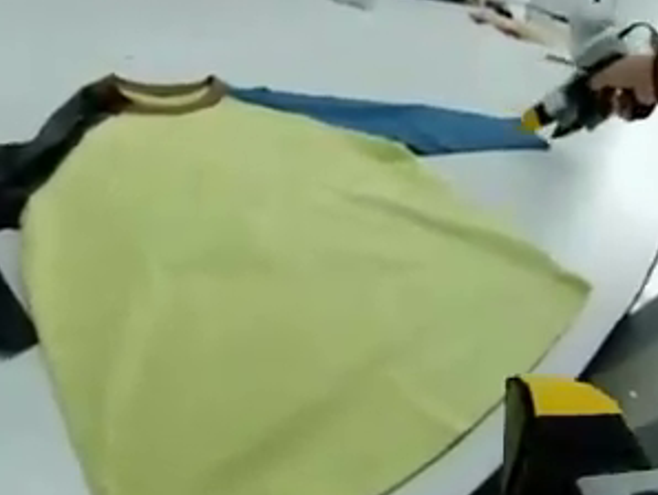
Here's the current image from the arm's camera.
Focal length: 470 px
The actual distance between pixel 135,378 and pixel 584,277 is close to 0.361 m.
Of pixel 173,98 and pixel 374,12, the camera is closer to pixel 173,98.
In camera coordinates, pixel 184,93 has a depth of 0.461 m.
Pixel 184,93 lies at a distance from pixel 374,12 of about 0.851 m.
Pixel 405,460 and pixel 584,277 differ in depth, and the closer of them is pixel 405,460.
